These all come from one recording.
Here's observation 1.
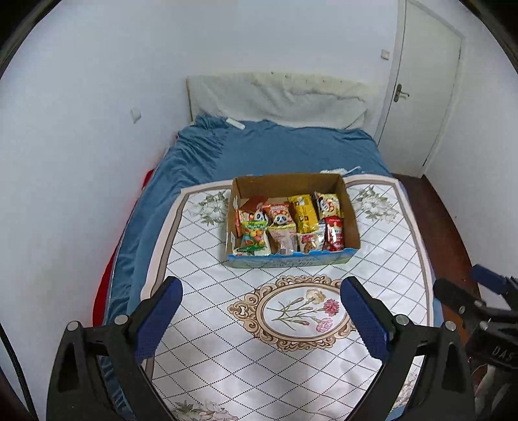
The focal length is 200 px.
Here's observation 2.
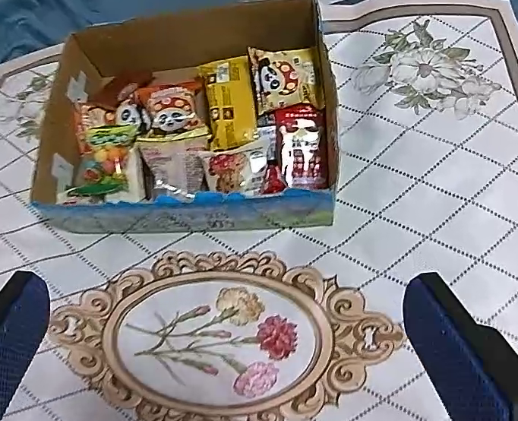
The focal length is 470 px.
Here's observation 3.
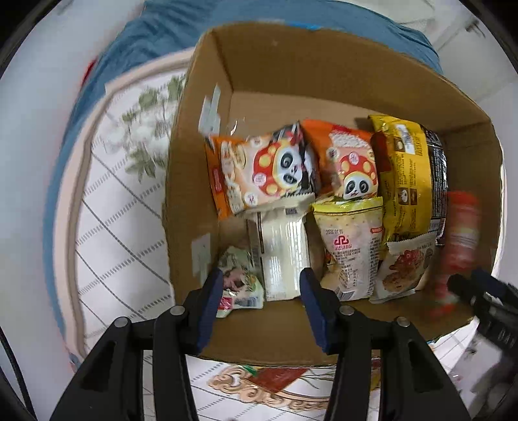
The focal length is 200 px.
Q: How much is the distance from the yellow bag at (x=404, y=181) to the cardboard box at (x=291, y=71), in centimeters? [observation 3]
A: 15.8
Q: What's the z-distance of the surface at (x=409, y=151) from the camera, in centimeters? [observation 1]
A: 164.6
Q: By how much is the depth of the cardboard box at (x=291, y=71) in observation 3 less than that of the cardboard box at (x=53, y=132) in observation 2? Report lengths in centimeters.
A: 38.3
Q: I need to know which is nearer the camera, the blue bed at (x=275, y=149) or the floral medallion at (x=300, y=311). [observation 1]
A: floral medallion
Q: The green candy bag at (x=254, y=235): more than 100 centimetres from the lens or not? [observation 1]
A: No.
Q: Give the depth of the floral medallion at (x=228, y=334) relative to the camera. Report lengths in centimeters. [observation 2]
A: 50.3
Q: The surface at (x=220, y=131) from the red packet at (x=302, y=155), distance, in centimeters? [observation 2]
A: 10.1
